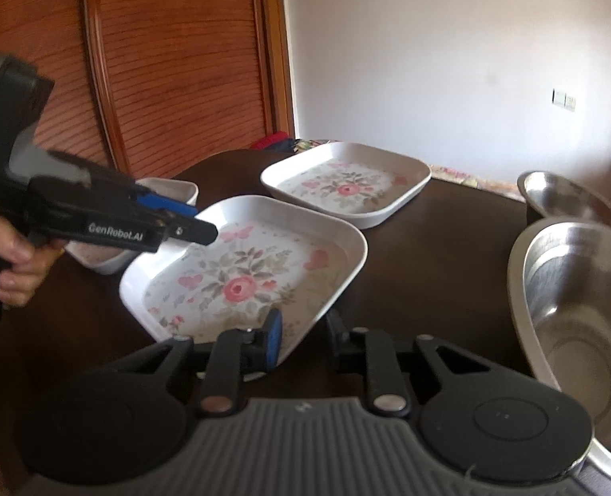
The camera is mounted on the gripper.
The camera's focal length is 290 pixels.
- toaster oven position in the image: no toaster oven in this image
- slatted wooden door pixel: 175,74
